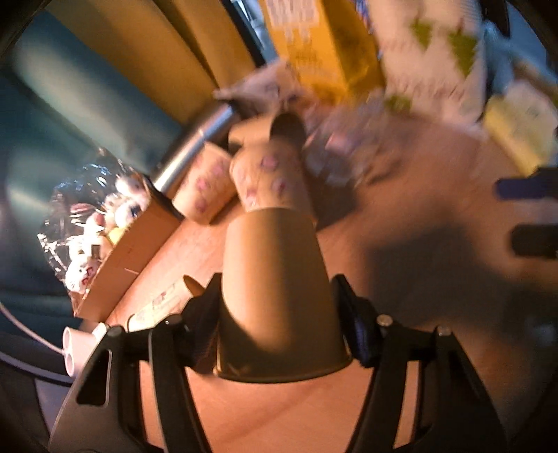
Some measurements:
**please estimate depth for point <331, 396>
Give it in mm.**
About 127 millimetres.

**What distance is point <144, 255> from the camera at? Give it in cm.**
About 27.0 centimetres.

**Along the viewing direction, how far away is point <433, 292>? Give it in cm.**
About 13.4 centimetres.

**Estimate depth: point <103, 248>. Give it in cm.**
About 22.8 centimetres.

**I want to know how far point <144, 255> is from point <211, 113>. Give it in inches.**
About 8.9 inches.

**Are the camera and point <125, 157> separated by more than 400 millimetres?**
No.

